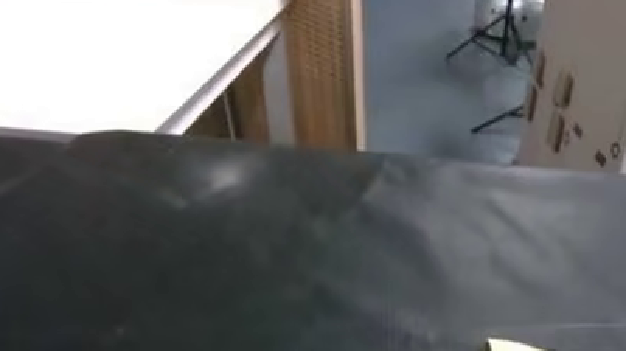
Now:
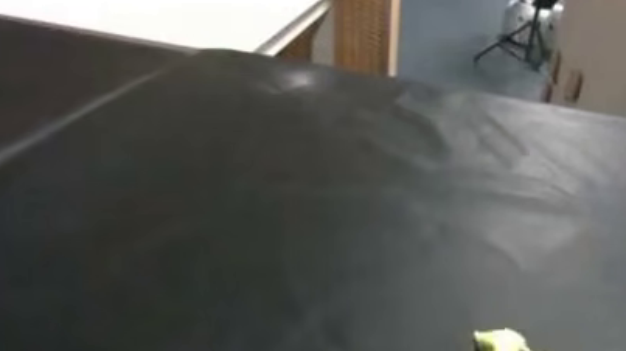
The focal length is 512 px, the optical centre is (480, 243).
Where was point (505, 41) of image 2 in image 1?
[479, 35]
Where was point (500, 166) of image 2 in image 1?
[529, 307]
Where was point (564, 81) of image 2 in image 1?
[551, 85]
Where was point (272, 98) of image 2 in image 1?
[179, 216]
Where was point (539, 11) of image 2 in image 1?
[512, 2]
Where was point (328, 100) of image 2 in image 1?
[264, 207]
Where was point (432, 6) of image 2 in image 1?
[399, 3]
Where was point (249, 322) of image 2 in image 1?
out of view
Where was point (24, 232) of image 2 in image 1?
out of view
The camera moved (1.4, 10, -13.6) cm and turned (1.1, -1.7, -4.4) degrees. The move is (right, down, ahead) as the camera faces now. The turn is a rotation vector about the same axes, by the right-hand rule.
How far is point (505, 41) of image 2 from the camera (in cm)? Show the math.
Same point in image 1: (479, 35)
Lens distortion: small
Without the rotation = (479, 35) rotated by (-1.1, 1.7, 4.4) degrees = (510, 47)
Parallax in y = 47 - 41 = 6 px, too small to triangulate
Depth by eye ≈ 362.4 cm
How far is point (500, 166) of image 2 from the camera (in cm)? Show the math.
Same point in image 1: (529, 307)
Lens distortion: small
Without the rotation = (529, 307) rotated by (-1.1, 1.7, 4.4) degrees = (539, 321)
Parallax in y = 321 - 166 = 155 px
Pixels from centre = 321 - 243 = 78 px
Depth = (focal length × move down - pixels from centre × move ahead) / parallax = (512 × 10 - 78 × (-13.6)) / 155 = (5120 - (-1060.8)) / 155 = 6180.8 / 155 = 39.9 cm
